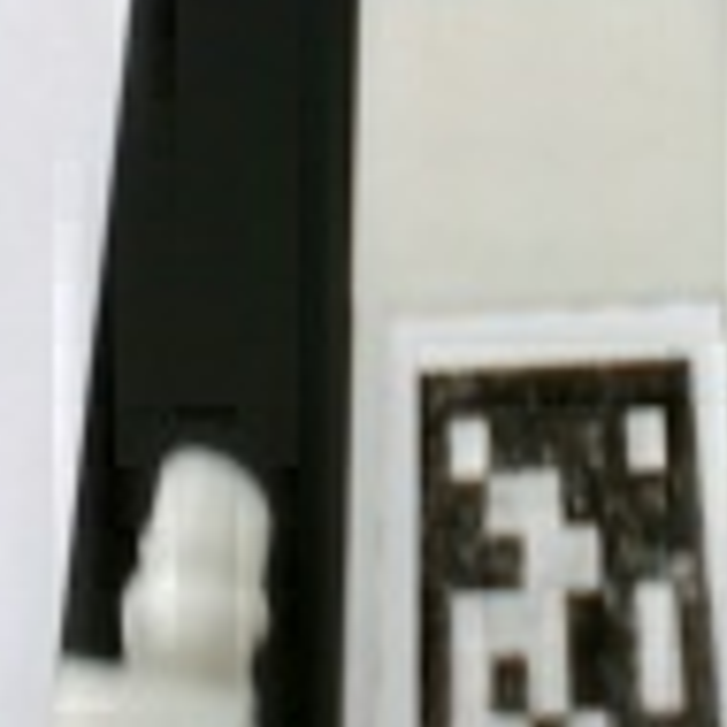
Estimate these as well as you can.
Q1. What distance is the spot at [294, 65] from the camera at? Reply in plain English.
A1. Close to 271 mm.

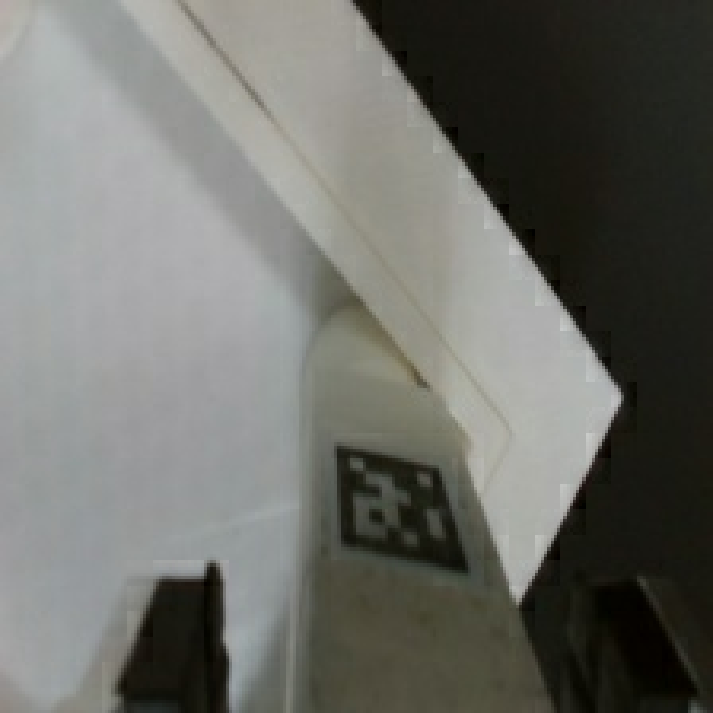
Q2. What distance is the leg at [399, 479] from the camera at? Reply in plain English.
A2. Close to 92 mm.

